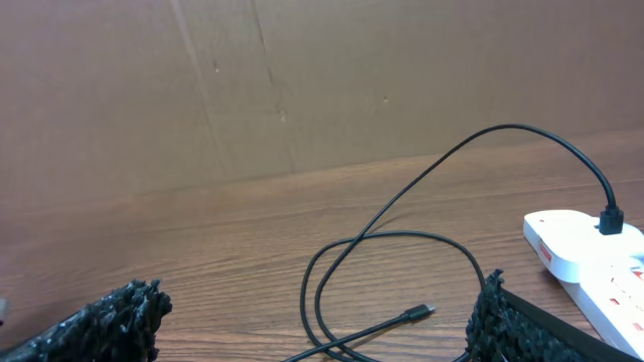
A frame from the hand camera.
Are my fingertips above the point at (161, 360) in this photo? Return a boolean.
true

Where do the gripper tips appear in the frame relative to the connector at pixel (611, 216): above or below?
below

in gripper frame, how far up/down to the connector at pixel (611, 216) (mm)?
down 62 millimetres

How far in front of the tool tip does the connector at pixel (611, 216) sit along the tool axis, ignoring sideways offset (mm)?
151 millimetres

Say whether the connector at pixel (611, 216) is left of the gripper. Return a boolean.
false

